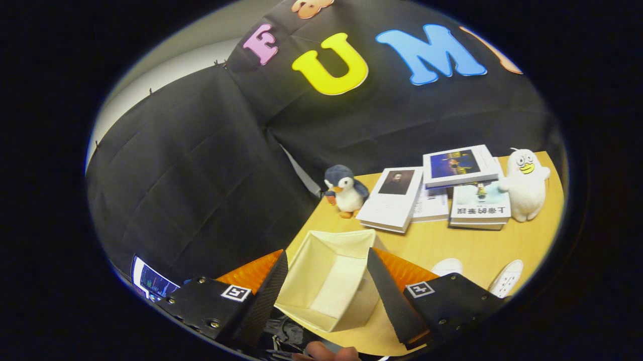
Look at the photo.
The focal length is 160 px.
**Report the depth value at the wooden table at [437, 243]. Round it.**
35 cm

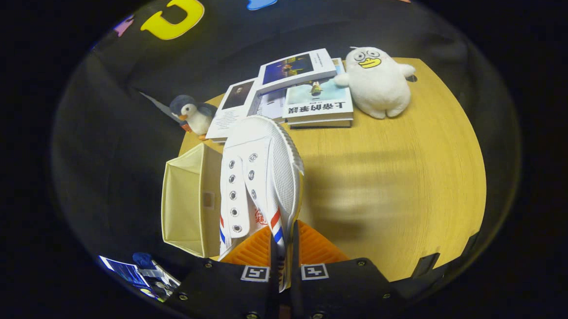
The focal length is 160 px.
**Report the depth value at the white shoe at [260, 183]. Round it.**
13 cm

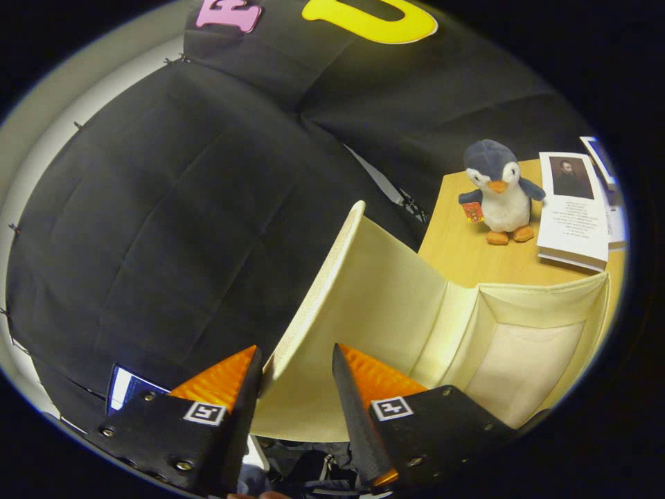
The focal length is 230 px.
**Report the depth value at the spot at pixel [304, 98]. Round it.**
73 cm

